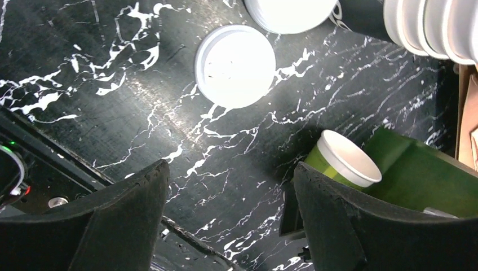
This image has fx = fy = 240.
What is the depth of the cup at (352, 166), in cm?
27.0
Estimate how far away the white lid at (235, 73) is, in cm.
25.2
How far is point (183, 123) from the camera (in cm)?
28.5
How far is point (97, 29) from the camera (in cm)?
22.1
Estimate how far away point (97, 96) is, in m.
0.247
